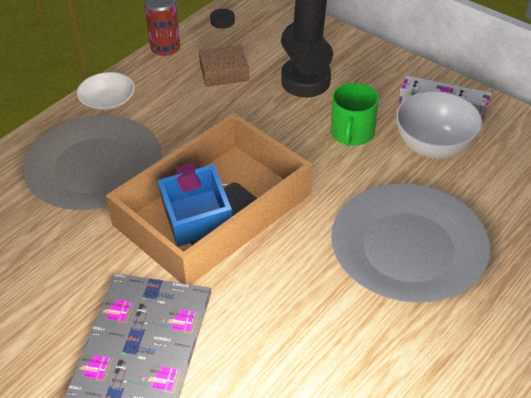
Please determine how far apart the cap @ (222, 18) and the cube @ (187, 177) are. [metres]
0.59
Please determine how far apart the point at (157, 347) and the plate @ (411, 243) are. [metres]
0.47
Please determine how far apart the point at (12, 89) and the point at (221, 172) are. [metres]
1.64
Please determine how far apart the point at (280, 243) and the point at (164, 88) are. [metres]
0.49
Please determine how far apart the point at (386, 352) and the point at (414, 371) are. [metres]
0.05
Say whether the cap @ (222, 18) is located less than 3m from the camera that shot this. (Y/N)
Y
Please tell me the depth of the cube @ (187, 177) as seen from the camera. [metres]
1.42
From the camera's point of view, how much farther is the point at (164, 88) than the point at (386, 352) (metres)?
0.45
